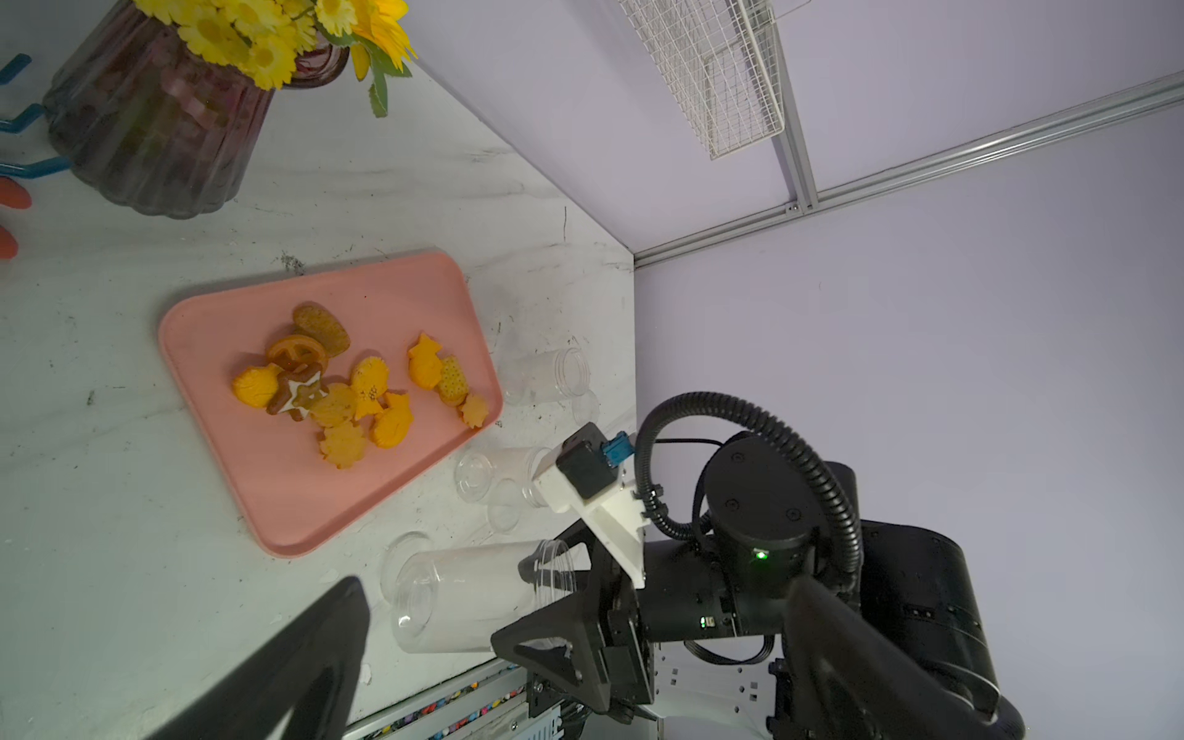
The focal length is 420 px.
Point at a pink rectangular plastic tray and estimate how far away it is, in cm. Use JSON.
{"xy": [396, 301], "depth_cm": 48.1}
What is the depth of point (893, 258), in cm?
76.6
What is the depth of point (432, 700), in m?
0.46
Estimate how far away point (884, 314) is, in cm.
75.8
